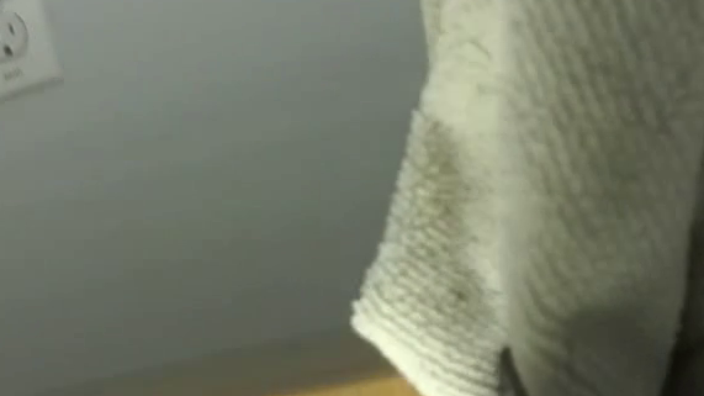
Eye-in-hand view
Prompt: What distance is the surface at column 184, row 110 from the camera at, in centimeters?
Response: 61.9 cm

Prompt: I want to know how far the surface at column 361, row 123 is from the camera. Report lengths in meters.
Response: 0.585 m

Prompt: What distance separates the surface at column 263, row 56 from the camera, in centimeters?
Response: 60.5 cm

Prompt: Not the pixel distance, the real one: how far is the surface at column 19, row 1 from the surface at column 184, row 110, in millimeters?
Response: 148 mm

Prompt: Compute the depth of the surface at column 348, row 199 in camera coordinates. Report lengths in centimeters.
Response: 58.4 cm

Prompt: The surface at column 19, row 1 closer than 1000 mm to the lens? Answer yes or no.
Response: yes

